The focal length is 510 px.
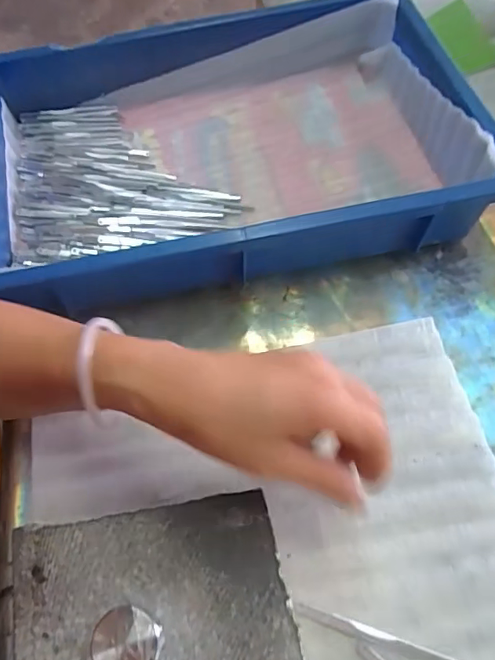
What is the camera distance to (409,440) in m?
0.37

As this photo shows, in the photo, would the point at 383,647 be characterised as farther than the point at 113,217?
No

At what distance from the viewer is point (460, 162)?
447mm

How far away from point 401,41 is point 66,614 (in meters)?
0.56

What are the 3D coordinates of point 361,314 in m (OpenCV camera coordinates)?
(0.089, -0.012, 0.426)

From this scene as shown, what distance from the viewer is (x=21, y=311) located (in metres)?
0.31

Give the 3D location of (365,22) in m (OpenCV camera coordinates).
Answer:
(0.115, -0.312, 0.542)

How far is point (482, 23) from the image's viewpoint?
615mm

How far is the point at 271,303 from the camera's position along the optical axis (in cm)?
43.3

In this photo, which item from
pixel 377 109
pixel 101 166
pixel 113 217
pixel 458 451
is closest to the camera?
pixel 458 451

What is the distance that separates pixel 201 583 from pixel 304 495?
10.0 centimetres

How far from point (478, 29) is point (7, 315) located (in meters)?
0.61

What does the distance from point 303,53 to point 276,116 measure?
0.07 metres

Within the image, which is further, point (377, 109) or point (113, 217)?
point (377, 109)

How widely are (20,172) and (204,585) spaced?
0.43m

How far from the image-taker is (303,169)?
507 millimetres

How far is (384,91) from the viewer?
1.818 ft

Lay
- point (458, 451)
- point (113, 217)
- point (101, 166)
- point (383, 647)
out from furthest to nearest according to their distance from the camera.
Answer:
point (101, 166) > point (113, 217) > point (458, 451) > point (383, 647)

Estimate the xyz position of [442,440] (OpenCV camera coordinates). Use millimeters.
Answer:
(134, 78, 370)

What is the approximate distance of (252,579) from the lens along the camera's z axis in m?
0.27

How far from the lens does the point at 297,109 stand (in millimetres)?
549

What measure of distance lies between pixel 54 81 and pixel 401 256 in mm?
393

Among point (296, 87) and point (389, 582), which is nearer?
point (389, 582)
